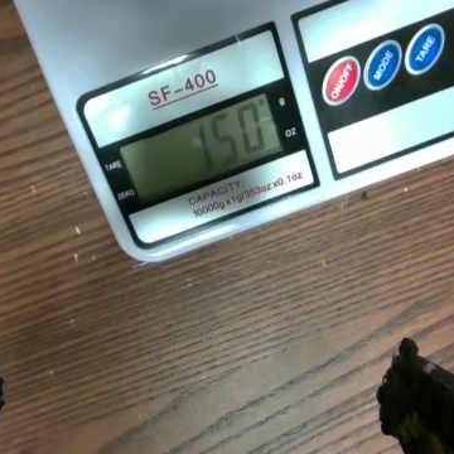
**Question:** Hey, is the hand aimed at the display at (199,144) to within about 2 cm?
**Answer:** No.

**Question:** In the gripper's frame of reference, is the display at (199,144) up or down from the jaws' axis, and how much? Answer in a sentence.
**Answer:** The TCP, moving up or down in the gripper's own frame to center on the display at (199,144), needs to go 3.7 cm up.

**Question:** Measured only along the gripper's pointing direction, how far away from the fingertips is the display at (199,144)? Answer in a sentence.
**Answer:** The remaining forward travel before the fingers are even with the display at (199,144) is 6.5 cm.

